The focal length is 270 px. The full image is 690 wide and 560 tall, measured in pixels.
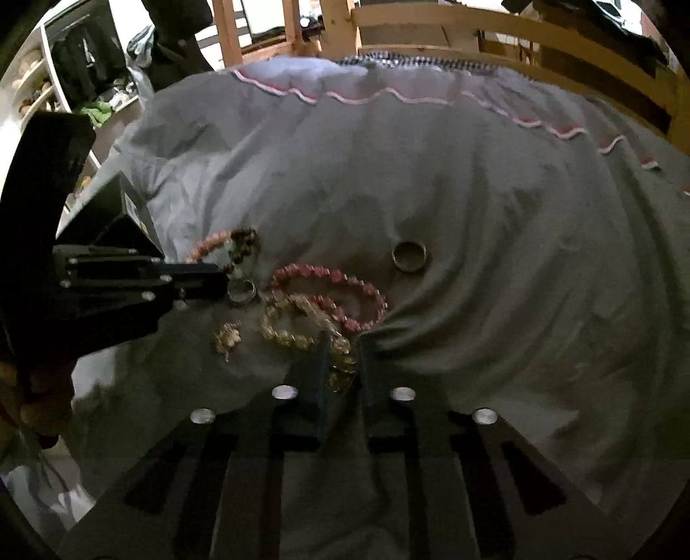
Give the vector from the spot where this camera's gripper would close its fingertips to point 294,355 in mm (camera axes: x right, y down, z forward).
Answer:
(-28, 5, 8)

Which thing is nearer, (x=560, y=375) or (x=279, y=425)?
(x=279, y=425)

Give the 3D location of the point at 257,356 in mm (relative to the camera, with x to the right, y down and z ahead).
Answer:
(-49, 44, 141)

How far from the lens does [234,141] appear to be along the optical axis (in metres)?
0.268

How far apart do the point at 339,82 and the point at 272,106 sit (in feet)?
0.376

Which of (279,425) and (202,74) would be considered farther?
(202,74)

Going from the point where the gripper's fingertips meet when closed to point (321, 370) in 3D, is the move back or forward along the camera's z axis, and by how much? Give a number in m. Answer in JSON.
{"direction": "back", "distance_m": 0.041}

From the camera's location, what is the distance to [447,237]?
149 millimetres

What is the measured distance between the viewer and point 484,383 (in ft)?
0.346

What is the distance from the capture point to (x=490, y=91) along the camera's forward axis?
25.7 cm

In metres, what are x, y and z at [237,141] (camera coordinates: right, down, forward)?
(-0.126, -0.162, 0.266)

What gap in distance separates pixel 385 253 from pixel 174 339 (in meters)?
0.153

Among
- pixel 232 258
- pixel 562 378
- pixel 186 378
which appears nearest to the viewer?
pixel 562 378

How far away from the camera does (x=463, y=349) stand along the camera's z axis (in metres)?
0.118

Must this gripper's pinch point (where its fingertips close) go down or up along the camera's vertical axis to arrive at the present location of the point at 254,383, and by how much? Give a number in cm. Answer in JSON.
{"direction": "down", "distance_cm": 2.0}

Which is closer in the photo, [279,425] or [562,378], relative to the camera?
[279,425]

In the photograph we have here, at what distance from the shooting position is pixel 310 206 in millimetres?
186

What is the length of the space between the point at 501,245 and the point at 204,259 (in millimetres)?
208

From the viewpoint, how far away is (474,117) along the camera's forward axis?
0.658ft

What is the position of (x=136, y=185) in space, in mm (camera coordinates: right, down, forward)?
(-267, -120, 249)

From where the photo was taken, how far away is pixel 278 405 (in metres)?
0.069

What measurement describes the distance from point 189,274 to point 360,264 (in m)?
0.106

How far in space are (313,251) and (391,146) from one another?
11.2 centimetres

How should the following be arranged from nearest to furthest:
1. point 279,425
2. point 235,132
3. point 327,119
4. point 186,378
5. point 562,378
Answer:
point 279,425, point 562,378, point 186,378, point 327,119, point 235,132

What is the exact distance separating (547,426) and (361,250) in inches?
5.59

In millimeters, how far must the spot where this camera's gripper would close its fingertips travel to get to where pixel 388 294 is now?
40

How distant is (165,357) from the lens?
0.482 ft
